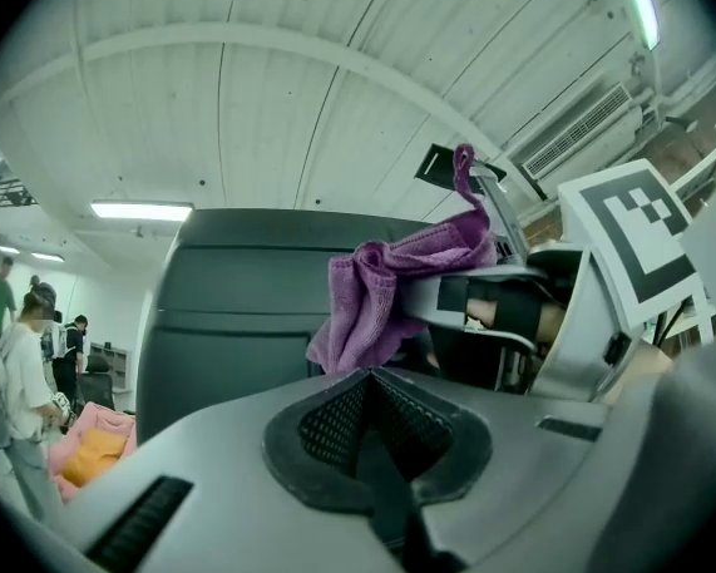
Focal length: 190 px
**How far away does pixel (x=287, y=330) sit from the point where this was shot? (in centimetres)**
Pixel (x=287, y=330) sits about 24.5 centimetres away.

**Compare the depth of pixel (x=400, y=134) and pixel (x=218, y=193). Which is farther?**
Probably pixel (x=218, y=193).

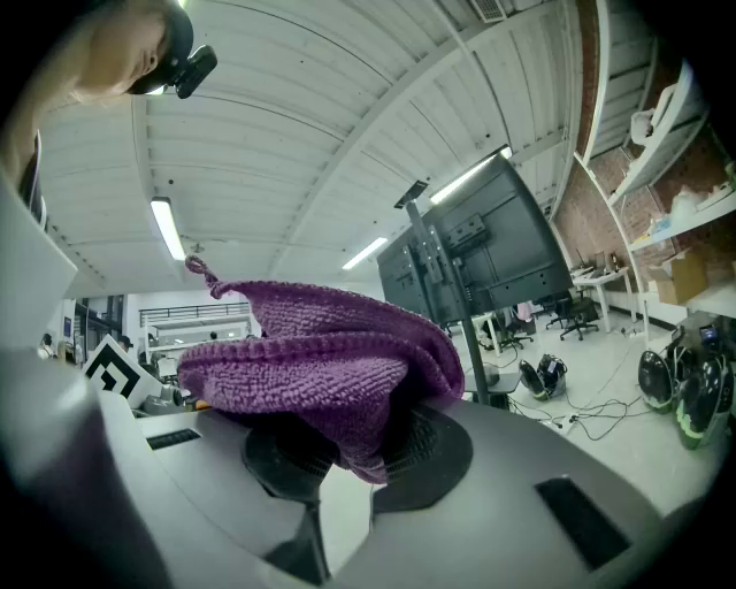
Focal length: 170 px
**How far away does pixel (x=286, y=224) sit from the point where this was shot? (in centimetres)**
Pixel (x=286, y=224) sits about 240.9 centimetres away.

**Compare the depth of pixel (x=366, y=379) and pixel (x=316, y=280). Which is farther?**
Probably pixel (x=316, y=280).

